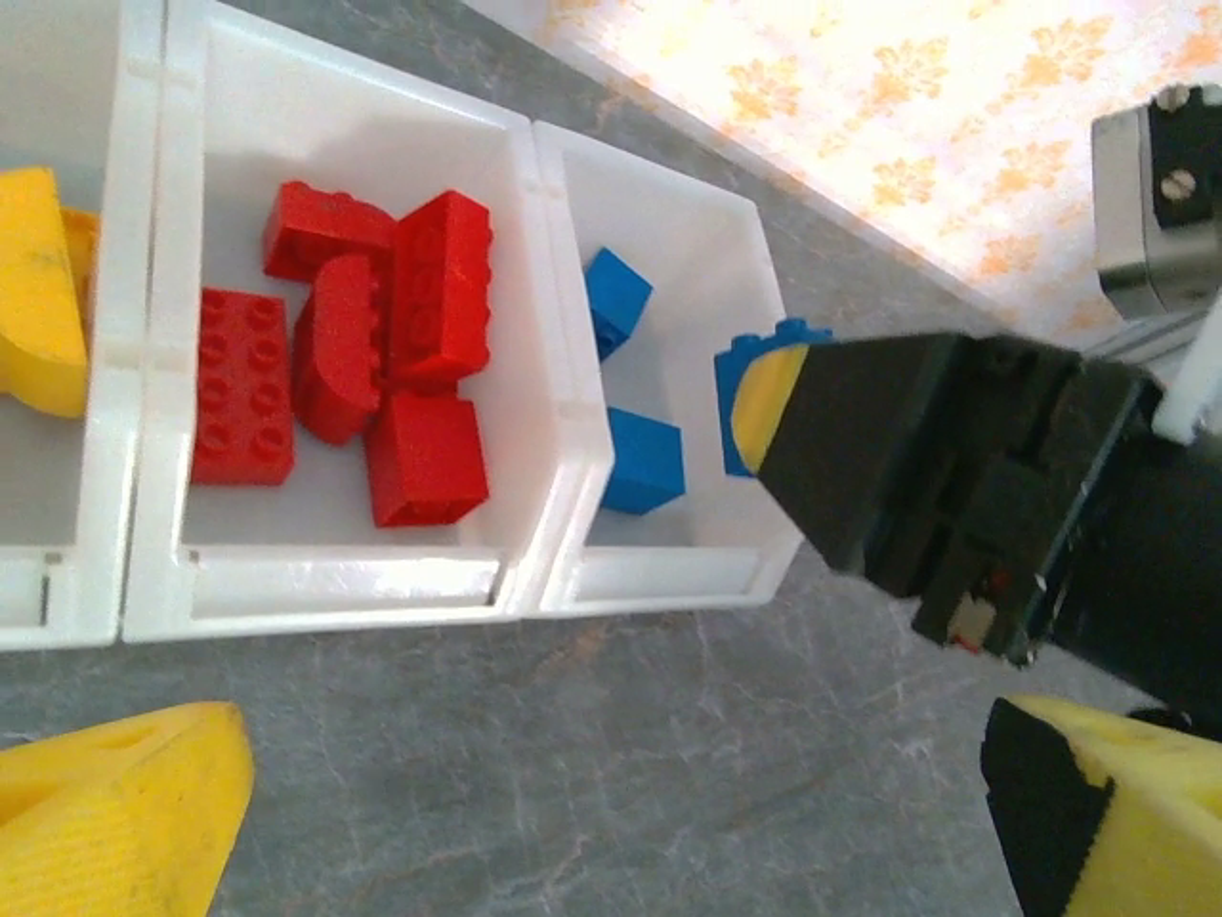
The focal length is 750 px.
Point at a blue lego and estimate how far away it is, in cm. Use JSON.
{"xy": [646, 476], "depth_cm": 30.9}
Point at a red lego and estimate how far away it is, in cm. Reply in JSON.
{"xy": [422, 440], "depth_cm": 25.8}
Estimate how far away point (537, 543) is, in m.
0.245
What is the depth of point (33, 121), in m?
0.237
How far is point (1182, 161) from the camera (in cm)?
15.0
